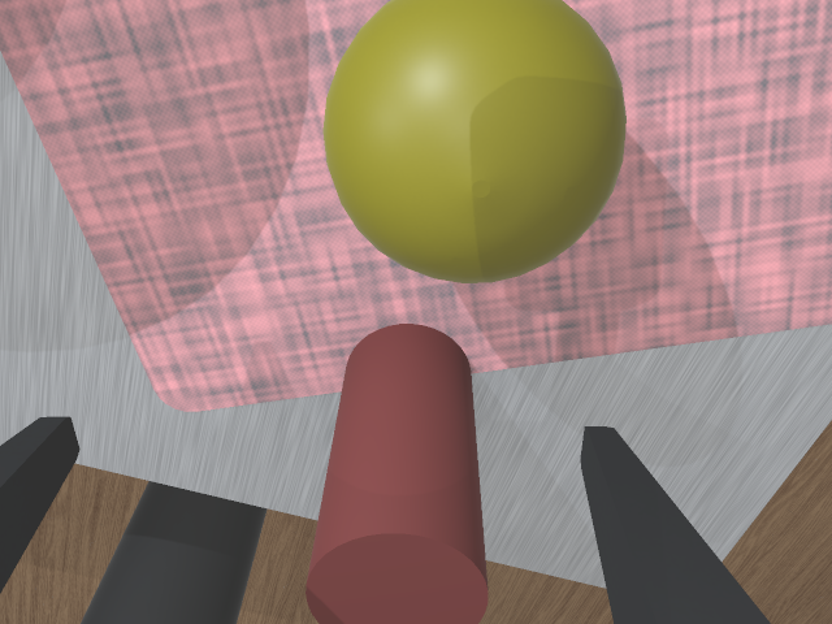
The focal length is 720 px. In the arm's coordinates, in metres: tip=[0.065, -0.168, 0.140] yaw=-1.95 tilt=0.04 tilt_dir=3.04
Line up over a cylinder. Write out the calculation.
Cylinder: pixel (402, 489)
Going straight down, the gripper lands at: (369, 217)
Gap right in the image ≈ 0.012 m
Gap up in the image ≈ -0.036 m
Image right, in the arm's axes = (cos(yaw), sin(yaw)) = (cos(-1.95), sin(-1.95)) = (-0.370, -0.929)
Image up, in the arm's axes = (-sin(yaw), cos(yaw)) = (0.929, -0.370)
Move = gap right × image right + gap up × image up = 0.012 × (-0.370, -0.929) + (-0.036) × (0.929, -0.370) = (-0.038, 0.002) m
Goal = tip + move = (0.065, -0.168) + (-0.038, 0.002) = (0.027, -0.166) m
Distance to move = √((-0.038)² + 0.002²) = 0.038 m
Lined up to begin with (within 0.02 m)? 0.038 ≥ 0.02, so no
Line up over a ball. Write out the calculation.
Ball: pixel (475, 134)
Going straight down, the gripper lands at: (369, 217)
Gap right in the image ≈ 0.027 m
Gap up in the image ≈ 0.044 m
Image right, in the arm's axes = (cos(yaw), sin(yaw)) = (cos(-1.95), sin(-1.95)) = (-0.370, -0.929)
Image up, in the arm's axes = (-sin(yaw), cos(yaw)) = (0.929, -0.370)
Move = gap right × image right + gap up × image up = 0.027 × (-0.370, -0.929) + 0.044 × (0.929, -0.370) = (0.031, -0.041) m
Goal = tip + move = (0.065, -0.168) + (0.031, -0.041) = (0.096, -0.209) m
Distance to move = √(0.031² + (-0.041)²) = 0.051 m
Lined up to begin with (within 0.02 m)? 0.051 ≥ 0.02, so no
